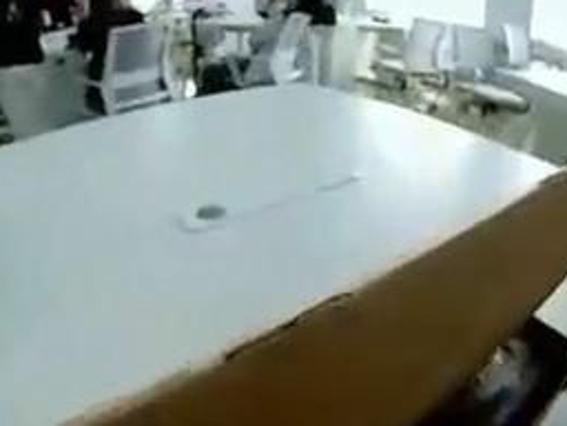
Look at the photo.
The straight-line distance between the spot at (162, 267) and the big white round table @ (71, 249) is 12.7 centimetres.
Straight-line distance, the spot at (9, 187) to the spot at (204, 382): 74.4 centimetres.
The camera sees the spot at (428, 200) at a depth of 66.3 centimetres.
